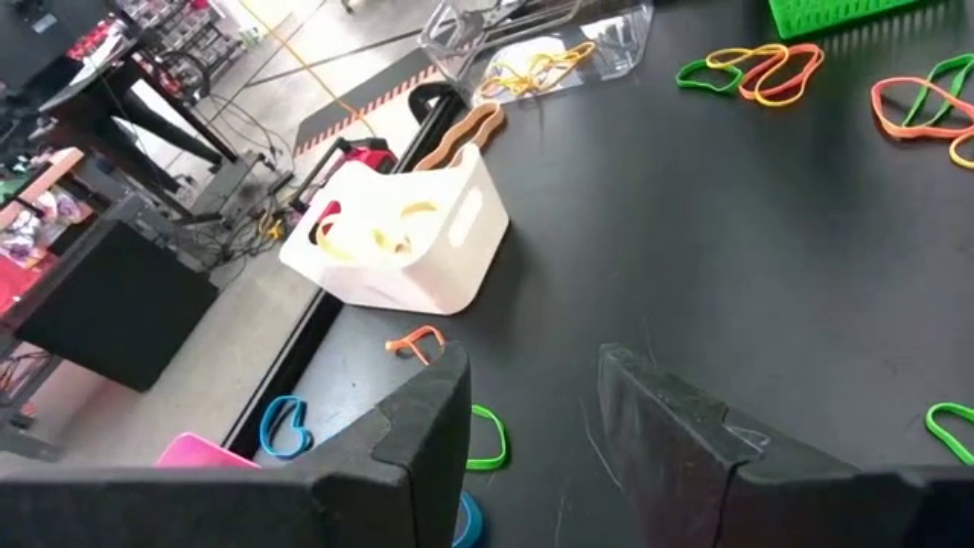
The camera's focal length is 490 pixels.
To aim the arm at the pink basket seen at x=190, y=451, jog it 25 centimetres left and 21 centimetres down.
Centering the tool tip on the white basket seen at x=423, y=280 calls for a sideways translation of 6 centimetres left.
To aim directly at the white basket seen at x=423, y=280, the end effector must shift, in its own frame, down.
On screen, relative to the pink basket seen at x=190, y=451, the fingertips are higher.
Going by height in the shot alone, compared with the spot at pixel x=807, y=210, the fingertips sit lower.
